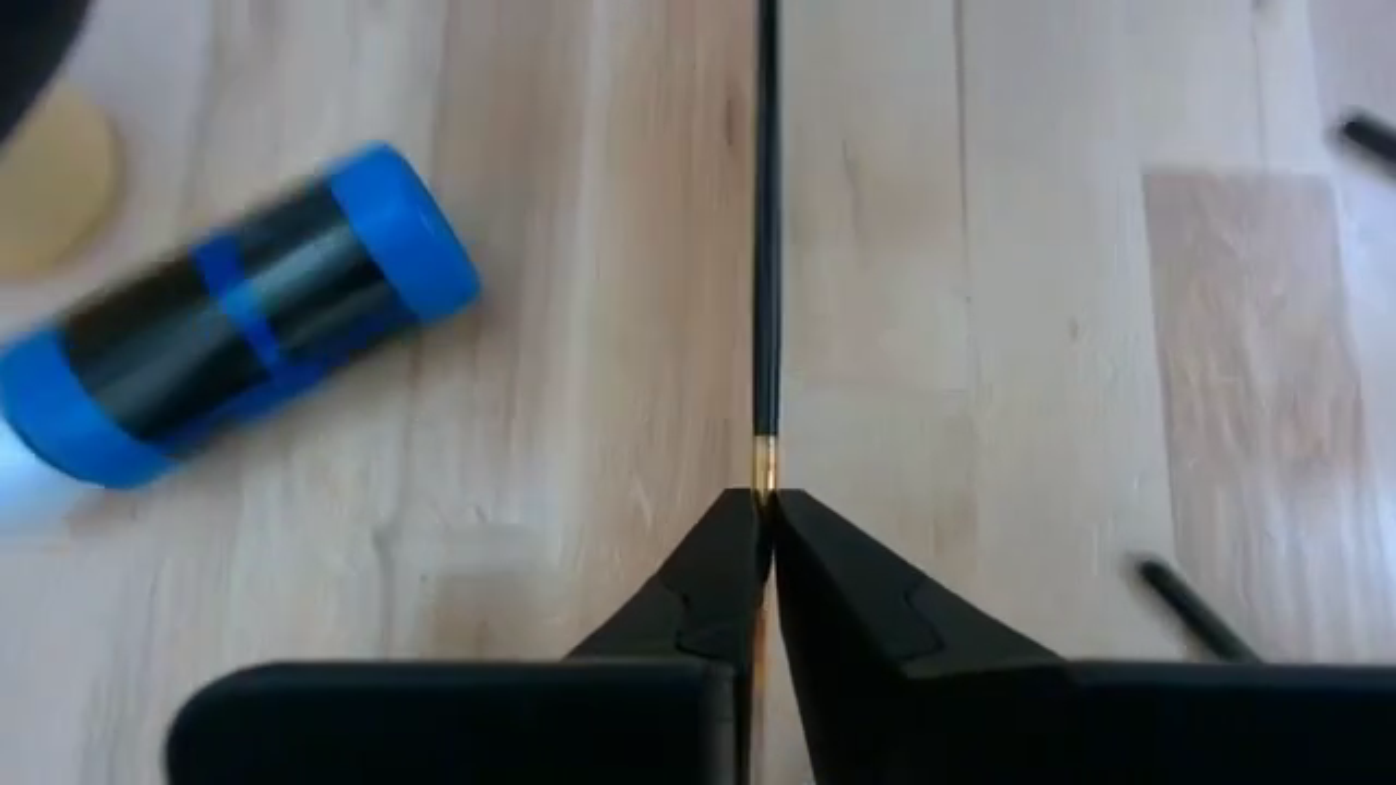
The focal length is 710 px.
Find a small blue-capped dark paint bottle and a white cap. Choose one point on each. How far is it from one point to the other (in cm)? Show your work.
Small blue-capped dark paint bottle: pixel (190, 347), depth: about 11.9 cm
White cap: pixel (40, 493), depth: about 12.4 cm
Offset in the image plane: about 4.0 cm
Depth offset = 12.4 - 11.9 = 0.5 cm
Straight-line distance = sqrt(offset in the image plane^2 + depth offset^2) = sqrt(4.0^2 + 0.5^2) = 4.0 cm
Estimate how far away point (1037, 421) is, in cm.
15.3
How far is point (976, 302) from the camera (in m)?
0.158
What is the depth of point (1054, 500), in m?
0.150
